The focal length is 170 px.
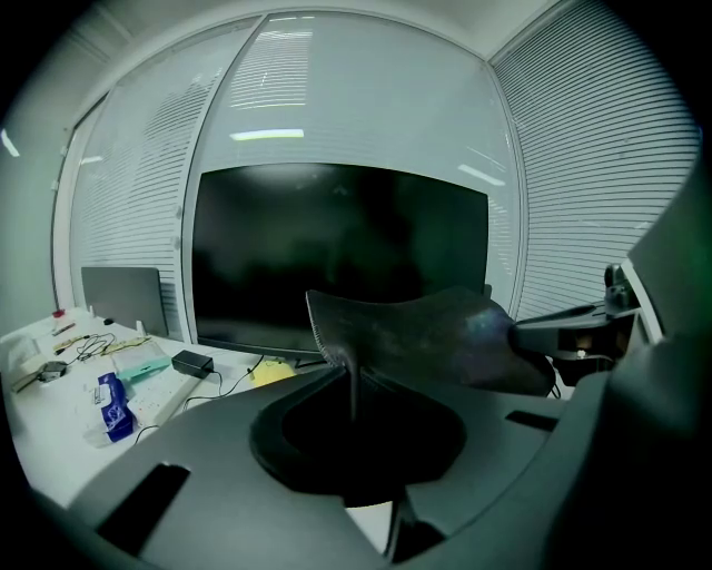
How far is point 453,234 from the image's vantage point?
0.922ft

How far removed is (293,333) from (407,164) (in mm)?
543

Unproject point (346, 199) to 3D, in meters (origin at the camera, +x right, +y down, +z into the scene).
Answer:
(-0.011, -0.144, 0.260)

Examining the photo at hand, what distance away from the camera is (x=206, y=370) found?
10.46 inches

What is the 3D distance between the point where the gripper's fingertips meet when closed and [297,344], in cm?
21.4

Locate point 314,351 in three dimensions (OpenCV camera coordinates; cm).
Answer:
(-7.1, 11.9, 29.1)

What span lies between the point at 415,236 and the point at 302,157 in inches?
14.94

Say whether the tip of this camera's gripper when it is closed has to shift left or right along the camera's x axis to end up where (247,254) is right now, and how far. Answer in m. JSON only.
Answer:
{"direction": "left", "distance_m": 0.191}

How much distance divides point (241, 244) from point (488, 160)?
857mm

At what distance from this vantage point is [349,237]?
0.269 m

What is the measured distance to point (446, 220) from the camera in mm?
277

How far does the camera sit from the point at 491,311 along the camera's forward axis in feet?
0.529

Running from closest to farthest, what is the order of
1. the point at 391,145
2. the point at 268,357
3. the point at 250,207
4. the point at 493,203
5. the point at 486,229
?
the point at 250,207, the point at 486,229, the point at 268,357, the point at 391,145, the point at 493,203

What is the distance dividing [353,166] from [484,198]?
279mm

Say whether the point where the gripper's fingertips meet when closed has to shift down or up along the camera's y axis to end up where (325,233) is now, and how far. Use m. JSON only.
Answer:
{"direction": "up", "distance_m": 0.141}

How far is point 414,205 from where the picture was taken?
0.882 ft

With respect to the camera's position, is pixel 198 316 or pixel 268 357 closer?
pixel 198 316

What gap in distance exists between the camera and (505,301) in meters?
0.566

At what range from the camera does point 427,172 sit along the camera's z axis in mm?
435

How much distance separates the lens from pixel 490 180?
0.468 meters

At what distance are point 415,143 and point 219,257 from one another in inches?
24.11

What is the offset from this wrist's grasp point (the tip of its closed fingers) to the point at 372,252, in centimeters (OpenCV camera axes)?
(2.3, -11.1, 16.5)

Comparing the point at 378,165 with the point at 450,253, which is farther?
the point at 378,165

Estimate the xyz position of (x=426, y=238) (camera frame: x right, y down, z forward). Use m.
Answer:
(0.131, -0.085, 0.279)

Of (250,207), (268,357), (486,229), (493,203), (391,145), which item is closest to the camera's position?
(250,207)

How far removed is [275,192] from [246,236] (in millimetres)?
91

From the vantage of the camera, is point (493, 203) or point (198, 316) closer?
point (198, 316)
